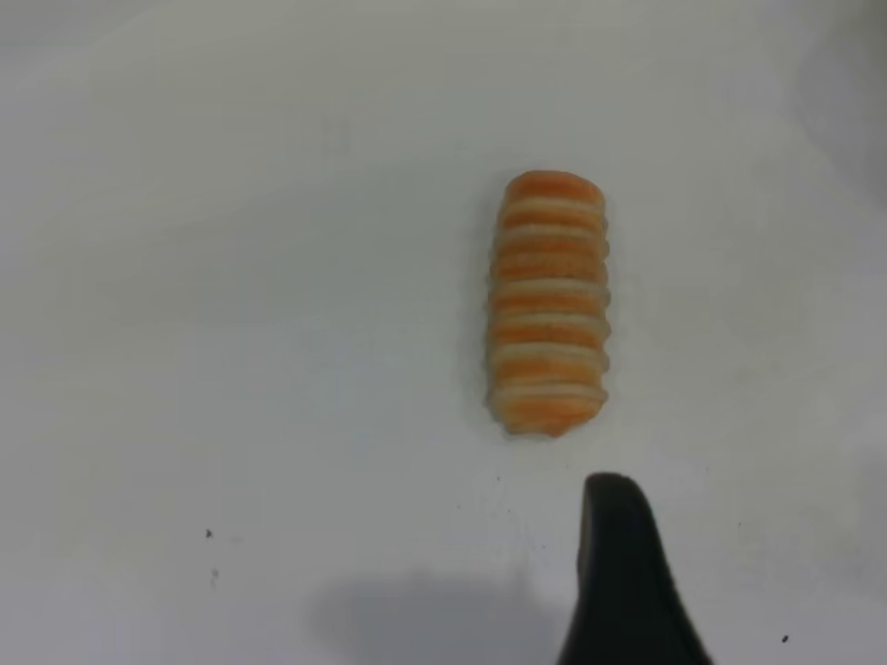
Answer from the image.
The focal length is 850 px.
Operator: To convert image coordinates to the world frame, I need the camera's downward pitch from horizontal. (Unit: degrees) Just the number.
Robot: 72
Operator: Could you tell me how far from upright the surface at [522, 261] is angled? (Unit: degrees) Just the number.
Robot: 61
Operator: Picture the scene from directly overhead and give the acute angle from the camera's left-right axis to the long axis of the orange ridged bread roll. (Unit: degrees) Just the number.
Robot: 86
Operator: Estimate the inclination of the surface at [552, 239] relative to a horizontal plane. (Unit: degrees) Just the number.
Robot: 2
